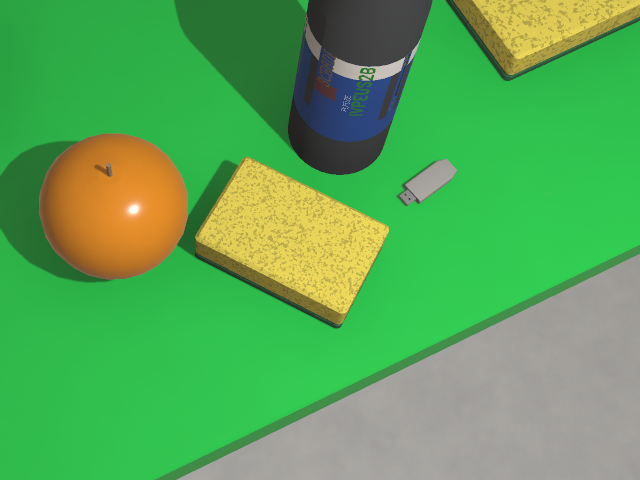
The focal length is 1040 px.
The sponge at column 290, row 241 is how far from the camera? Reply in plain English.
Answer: In camera coordinates, the sponge at column 290, row 241 has a depth of 57 cm.
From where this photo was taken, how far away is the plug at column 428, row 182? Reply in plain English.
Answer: In this image, the depth of the plug at column 428, row 182 is roughly 62 cm.
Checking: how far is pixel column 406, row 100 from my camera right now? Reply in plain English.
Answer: The distance between the lens and pixel column 406, row 100 is 65 cm.
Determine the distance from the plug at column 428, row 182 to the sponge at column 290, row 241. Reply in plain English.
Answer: The plug at column 428, row 182 and the sponge at column 290, row 241 sit about 10 cm from each other.
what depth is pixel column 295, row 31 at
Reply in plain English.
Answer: From the lens, pixel column 295, row 31 is about 66 cm away.
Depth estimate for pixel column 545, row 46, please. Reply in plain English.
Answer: The camera's distance to pixel column 545, row 46 comes out to 65 cm.
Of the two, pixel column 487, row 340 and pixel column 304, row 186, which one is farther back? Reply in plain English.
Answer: Of pixel column 487, row 340 and pixel column 304, row 186, the one with the larger depth is pixel column 487, row 340.
